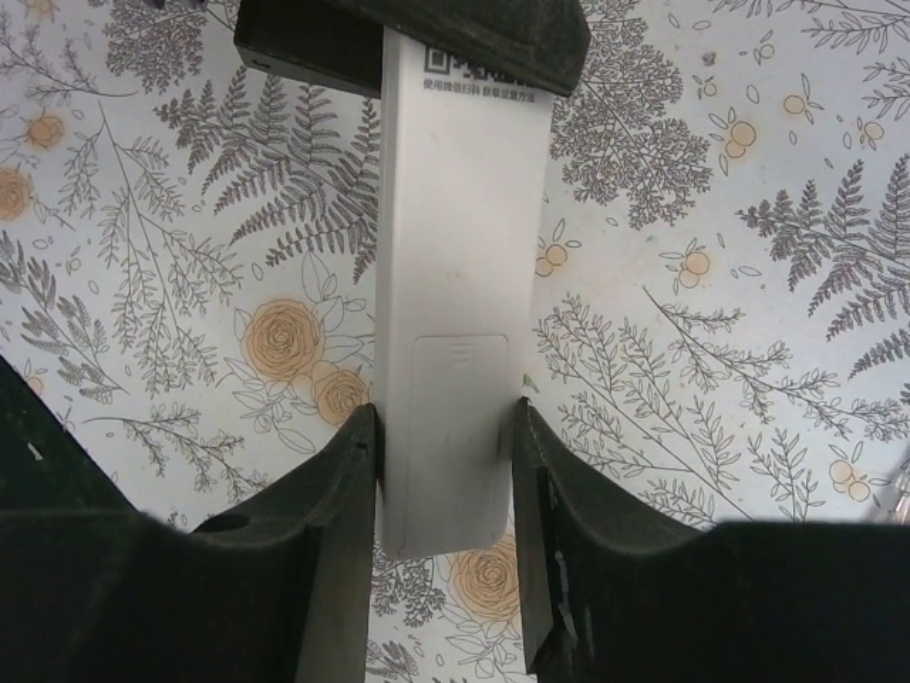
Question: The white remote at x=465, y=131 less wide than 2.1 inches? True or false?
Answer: true

